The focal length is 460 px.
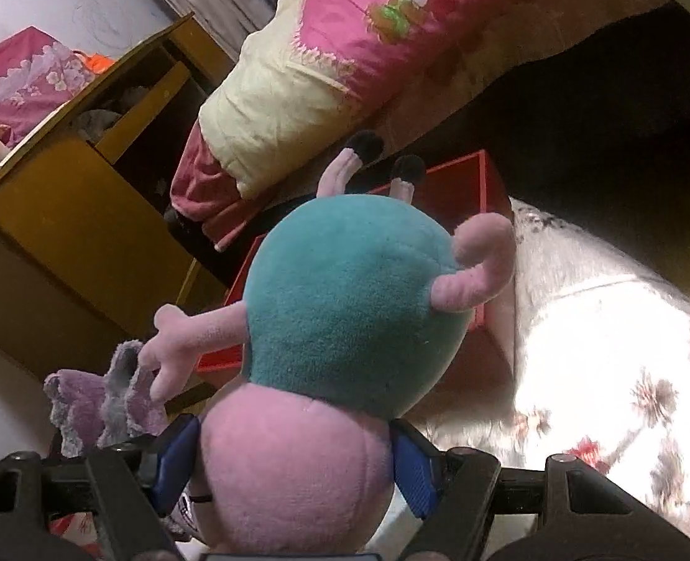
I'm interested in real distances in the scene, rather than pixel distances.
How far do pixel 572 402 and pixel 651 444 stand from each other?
0.208ft

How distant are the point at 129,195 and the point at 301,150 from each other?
674 mm

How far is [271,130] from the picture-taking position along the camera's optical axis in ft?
1.628

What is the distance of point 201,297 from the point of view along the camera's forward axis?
1090mm

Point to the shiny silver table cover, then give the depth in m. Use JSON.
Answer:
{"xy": [628, 384], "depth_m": 0.251}

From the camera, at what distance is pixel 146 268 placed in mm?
977

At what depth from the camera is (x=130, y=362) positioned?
0.213m

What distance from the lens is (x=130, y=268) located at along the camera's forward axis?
36.81 inches

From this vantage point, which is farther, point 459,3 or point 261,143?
point 261,143

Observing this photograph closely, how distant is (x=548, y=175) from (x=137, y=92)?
113.6 centimetres

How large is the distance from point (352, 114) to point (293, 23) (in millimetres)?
211

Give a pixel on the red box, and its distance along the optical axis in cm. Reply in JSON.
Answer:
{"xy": [467, 198], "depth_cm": 41.3}

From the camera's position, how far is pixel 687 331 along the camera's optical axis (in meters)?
0.245

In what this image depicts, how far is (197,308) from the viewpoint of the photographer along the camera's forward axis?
107.8cm

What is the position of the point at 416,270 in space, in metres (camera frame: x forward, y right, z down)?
(0.110, 0.017, -0.002)

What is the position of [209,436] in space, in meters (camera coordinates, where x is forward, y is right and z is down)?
(0.109, -0.034, 0.039)

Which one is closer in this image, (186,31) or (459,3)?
(459,3)

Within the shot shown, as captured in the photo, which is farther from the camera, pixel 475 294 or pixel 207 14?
pixel 207 14

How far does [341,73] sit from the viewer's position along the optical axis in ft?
1.484
